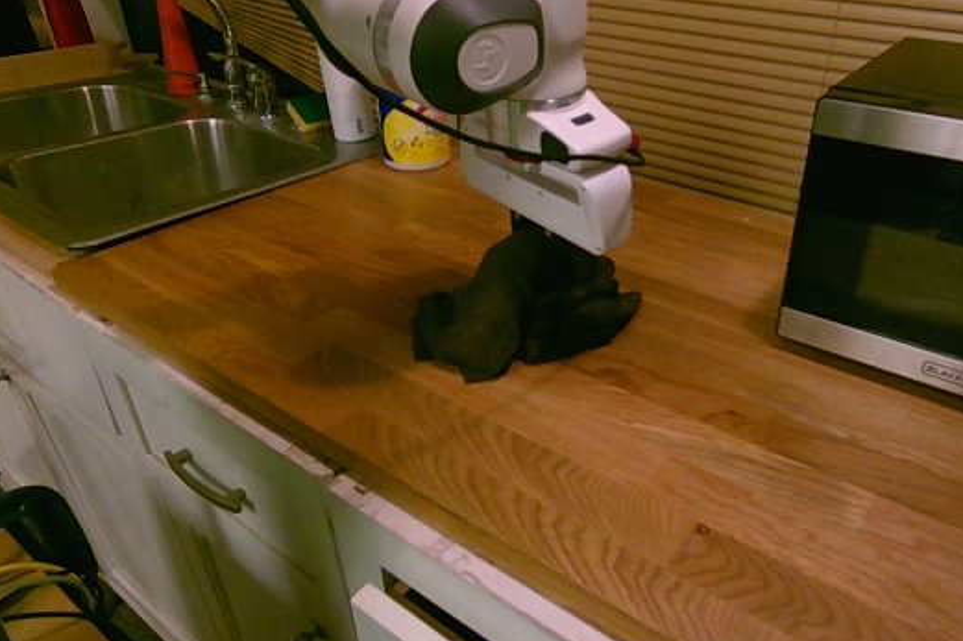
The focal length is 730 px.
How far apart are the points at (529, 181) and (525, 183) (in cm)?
0.6
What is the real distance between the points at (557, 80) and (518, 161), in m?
0.081
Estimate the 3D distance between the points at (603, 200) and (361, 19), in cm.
22.4
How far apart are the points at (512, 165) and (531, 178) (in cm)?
2.6
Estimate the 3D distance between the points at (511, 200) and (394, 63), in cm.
20.2
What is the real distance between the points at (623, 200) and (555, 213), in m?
0.067
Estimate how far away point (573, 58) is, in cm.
58.1
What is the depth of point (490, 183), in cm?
69.8
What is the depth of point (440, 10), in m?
0.481
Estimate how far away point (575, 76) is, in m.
0.589
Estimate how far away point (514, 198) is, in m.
0.678
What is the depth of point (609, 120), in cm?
59.6
